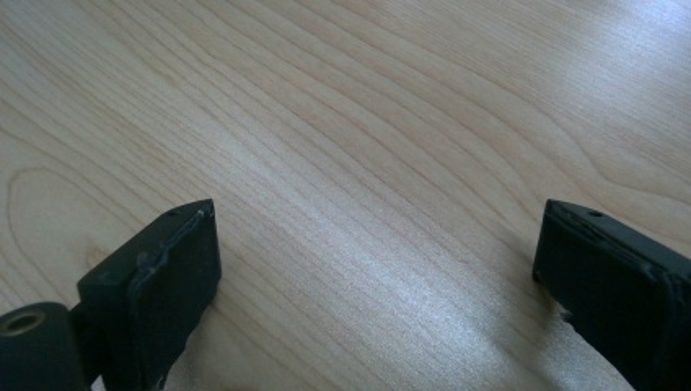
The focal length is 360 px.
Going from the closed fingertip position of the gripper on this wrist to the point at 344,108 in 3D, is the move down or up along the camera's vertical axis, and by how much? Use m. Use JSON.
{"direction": "up", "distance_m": 0.038}

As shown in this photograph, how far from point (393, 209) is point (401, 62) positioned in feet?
0.208

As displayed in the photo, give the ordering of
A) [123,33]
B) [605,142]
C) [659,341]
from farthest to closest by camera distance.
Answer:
[123,33] → [605,142] → [659,341]

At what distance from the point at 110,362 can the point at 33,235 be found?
77mm

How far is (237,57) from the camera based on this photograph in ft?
0.460

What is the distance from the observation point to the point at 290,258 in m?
0.103

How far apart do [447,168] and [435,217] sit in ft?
0.060

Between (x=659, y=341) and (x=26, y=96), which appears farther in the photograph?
(x=26, y=96)

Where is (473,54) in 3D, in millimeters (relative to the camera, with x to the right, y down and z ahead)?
(51, -56, 140)

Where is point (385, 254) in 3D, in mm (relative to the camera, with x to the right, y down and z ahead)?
(12, 17, 103)

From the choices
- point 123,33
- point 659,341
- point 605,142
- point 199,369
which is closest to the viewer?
point 659,341

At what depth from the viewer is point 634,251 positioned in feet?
0.201

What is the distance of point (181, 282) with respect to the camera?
0.069m

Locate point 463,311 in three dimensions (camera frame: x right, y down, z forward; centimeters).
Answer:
(3.2, 3.2, 9.6)

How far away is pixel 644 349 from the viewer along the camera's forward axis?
0.059m

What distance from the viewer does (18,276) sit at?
0.330ft

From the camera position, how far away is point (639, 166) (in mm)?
116

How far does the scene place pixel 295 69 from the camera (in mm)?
137

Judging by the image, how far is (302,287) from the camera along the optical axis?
0.325 feet

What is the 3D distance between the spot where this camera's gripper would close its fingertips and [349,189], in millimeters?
11

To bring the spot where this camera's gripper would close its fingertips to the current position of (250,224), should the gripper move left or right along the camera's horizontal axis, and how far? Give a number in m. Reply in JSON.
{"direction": "left", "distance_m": 0.038}

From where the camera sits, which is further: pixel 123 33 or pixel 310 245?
pixel 123 33

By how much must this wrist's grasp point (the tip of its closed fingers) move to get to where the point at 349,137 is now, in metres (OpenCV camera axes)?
(-0.007, -0.026, 0.010)

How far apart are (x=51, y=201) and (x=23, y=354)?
3.30 inches

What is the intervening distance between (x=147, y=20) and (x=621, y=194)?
0.192 metres

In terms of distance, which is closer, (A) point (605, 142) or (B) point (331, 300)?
(B) point (331, 300)
